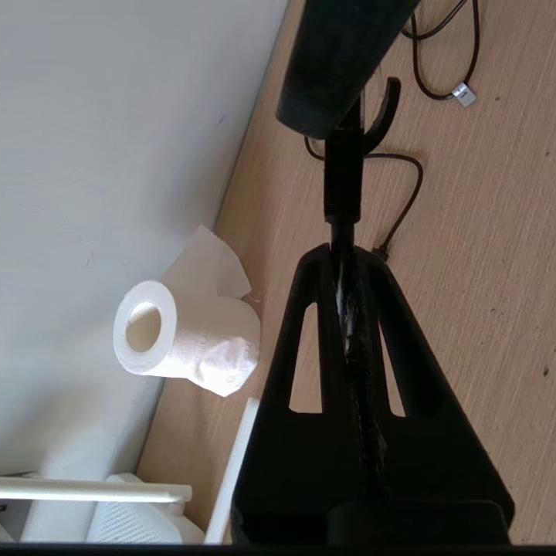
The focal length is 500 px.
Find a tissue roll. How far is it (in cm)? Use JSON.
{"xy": [181, 339], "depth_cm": 37.0}
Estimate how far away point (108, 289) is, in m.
0.430
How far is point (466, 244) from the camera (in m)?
0.343
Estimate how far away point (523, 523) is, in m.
0.296
